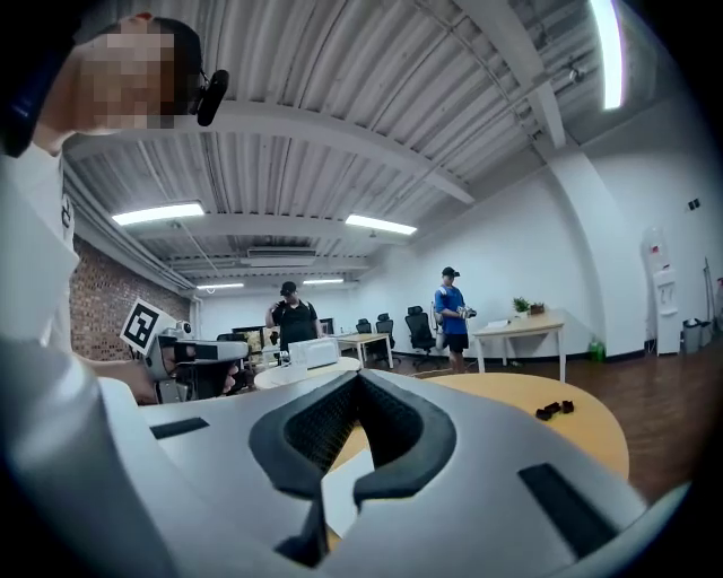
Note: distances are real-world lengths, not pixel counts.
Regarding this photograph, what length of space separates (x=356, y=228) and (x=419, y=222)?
1419mm

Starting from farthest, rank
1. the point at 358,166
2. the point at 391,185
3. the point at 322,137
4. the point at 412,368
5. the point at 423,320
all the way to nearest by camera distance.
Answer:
the point at 423,320 → the point at 412,368 → the point at 391,185 → the point at 358,166 → the point at 322,137

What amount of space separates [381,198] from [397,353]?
148.64 inches

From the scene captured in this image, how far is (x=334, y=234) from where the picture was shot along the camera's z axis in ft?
9.768

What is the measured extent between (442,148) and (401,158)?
715mm

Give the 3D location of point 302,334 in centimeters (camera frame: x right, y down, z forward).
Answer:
(-69.4, 58.5, 196.2)

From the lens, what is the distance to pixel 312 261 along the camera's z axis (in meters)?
3.868

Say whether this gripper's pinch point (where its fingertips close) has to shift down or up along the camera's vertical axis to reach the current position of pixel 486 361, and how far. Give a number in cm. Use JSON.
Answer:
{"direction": "down", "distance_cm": 124.2}

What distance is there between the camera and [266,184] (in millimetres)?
1878

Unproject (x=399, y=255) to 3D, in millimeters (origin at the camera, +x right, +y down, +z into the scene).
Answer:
(1003, -778, 4215)

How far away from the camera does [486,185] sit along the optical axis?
214.5 centimetres

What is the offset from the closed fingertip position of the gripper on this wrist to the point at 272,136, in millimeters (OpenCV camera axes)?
(-870, -1575, 1172)

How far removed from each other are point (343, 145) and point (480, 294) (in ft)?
9.497

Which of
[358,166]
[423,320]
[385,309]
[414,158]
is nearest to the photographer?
[414,158]

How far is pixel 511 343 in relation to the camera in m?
2.049

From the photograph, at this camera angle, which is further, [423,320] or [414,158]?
[423,320]

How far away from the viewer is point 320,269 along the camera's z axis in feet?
15.171

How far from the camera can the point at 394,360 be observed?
381.6cm

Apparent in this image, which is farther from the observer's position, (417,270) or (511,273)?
(417,270)

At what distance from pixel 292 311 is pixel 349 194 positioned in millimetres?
1901

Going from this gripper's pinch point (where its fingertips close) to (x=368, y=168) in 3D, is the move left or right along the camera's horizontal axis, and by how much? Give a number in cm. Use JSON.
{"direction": "right", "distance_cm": 12.8}

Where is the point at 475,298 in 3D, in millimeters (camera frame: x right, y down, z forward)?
(1997, 212, 2626)

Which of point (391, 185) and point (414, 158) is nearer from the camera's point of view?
point (414, 158)

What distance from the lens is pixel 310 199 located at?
93.60 inches

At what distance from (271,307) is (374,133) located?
2.258m

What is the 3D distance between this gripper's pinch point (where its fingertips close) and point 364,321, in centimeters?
528.9

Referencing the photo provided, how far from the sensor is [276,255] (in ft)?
10.489
